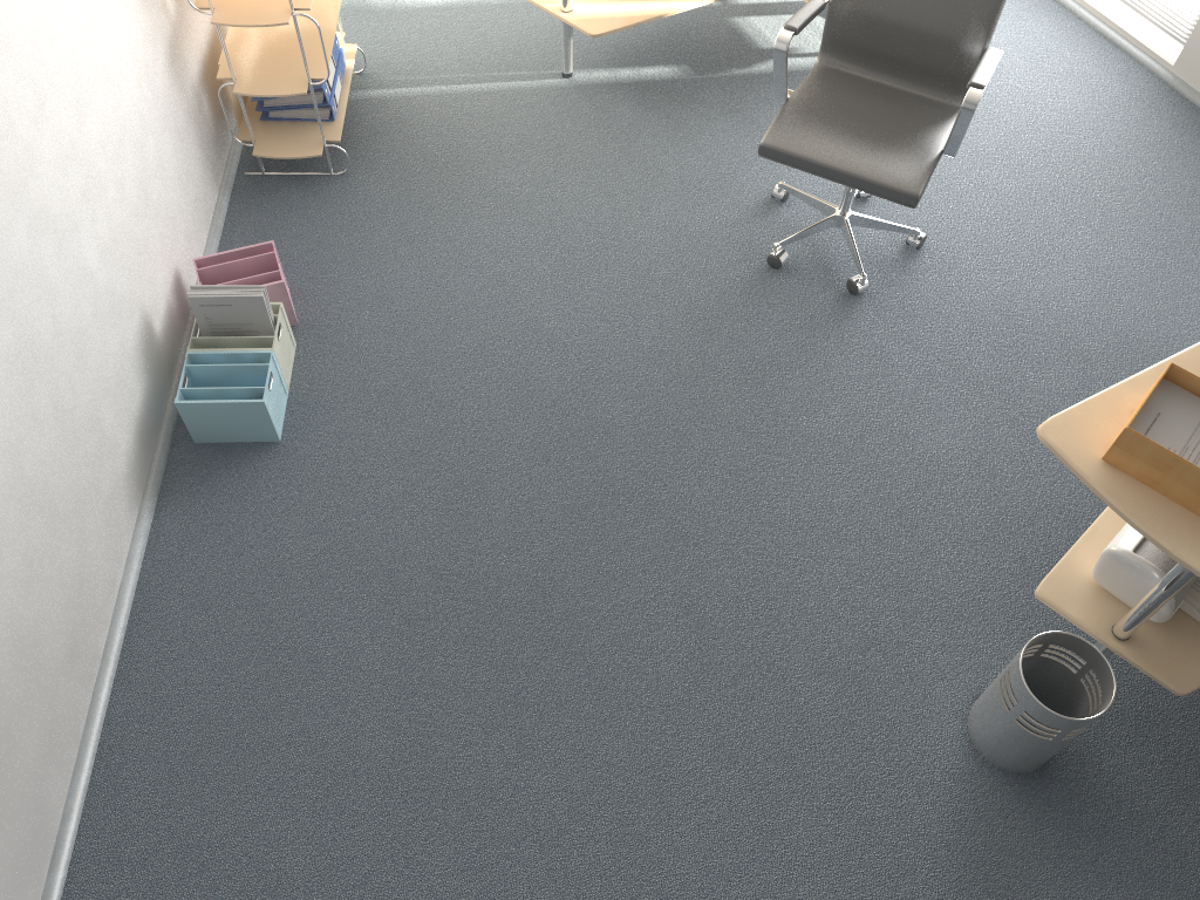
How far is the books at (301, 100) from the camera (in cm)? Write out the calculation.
Edge pixels: (264, 118), (345, 57)
True size ≈ 35.5 cm
Size in pixels = √((345 − 264)² + (118 − 57)²) = 101 px
Focal length ≈ 1040 px
Depth = focal length × true size / size in pixels = 1040 × 35.5 / 101 = 365.5 cm
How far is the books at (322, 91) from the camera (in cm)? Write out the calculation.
Edge pixels: (261, 118), (345, 62)
True size ≈ 36.0 cm
Size in pixels = √((345 − 261)² + (118 − 62)²) = 101 px
Depth = focal length × true size / size in pixels = 1040 × 36.0 / 101 = 370.7 cm
